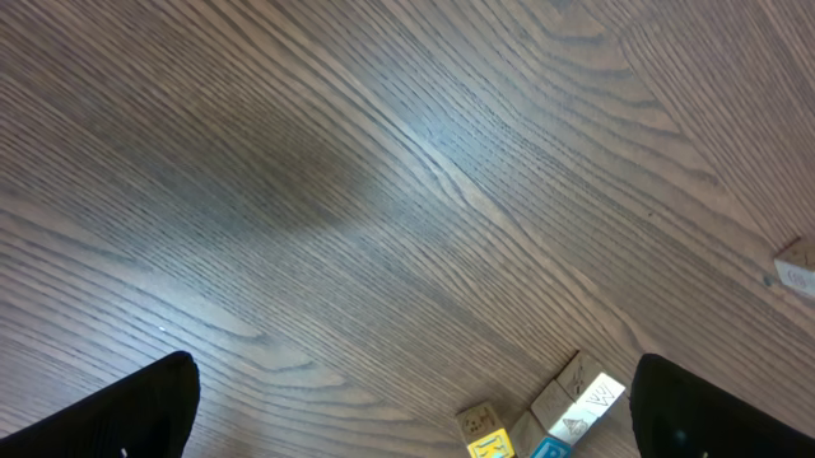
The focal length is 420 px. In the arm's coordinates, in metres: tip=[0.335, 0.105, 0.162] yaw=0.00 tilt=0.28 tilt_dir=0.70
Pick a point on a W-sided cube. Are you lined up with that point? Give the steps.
W-sided cube: pixel (479, 424)
Where the gripper would land: (350, 209)
Offset right in the picture ≈ 0.088 m
Offset up in the picture ≈ -0.163 m
Picture right, in the arm's axes = (cos(yaw), sin(yaw)) = (cos(0.00), sin(0.00)) = (1.000, 0.000)
Picture up, in the arm's axes = (-sin(yaw), cos(yaw)) = (0.000, 1.000)
Move = offset right × picture right + offset up × picture up = 0.088 × (1.000, 0.000) + (-0.163) × (0.000, 1.000) = (0.088, -0.163) m
Target = tip + move = (0.335, 0.105) + (0.088, -0.163) = (0.423, -0.058) m
Length of the move = √(0.088² + (-0.163)²) = 0.185 m
Lined up (within 0.02 m)? 0.185 ≥ 0.02, so no
